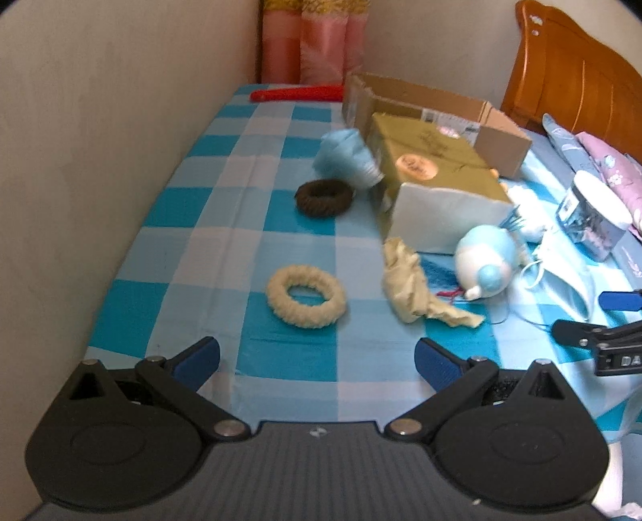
**How much extra distance from the camera does pixel x=538, y=89 have compared with the blue-white plush near x=487, y=266? Answer in a sentence.**
From the camera, pixel x=538, y=89 is more distant than the blue-white plush near x=487, y=266 by 60.0 centimetres.

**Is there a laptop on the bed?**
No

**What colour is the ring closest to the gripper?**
Cream

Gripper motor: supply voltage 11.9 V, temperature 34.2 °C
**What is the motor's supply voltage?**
11.9 V

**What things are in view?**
Two fuzzy rings, boxes, a blue-white plush, crumpled cloths, a tub, a face mask, pillows, a headboard, a curtain

**What's nearer the camera in this picture, the light blue pouch near x=346, y=158 or the crumpled yellow cloth near x=413, y=292? Answer in a sentence.**
Depth-wise, of the light blue pouch near x=346, y=158 and the crumpled yellow cloth near x=413, y=292, the nearer is the crumpled yellow cloth.

